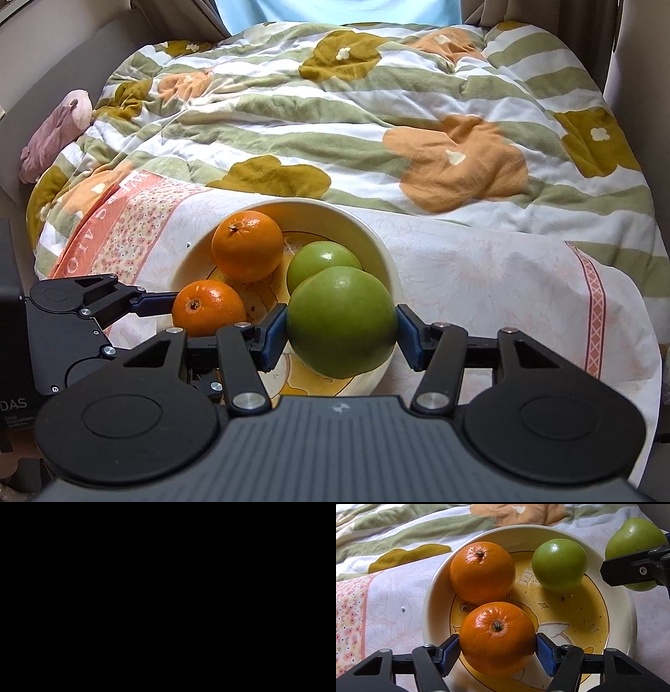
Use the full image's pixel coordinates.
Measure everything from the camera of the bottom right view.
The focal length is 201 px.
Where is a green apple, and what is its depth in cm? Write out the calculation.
Pixel: (559, 566)
Edges: (533, 554), (584, 575)
Size in the image = √((584 - 533)² + (575 - 554)²) = 55 px
True size ≈ 5.2 cm
Depth = focal length · true size / size in the image = 201 · 5.2 / 55 = 19.0 cm
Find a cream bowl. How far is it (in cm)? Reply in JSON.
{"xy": [626, 621], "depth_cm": 16.2}
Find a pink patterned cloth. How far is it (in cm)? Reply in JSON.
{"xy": [340, 610], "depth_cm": 21.0}
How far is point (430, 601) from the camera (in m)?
0.18
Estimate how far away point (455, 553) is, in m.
0.20
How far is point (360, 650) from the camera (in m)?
0.18
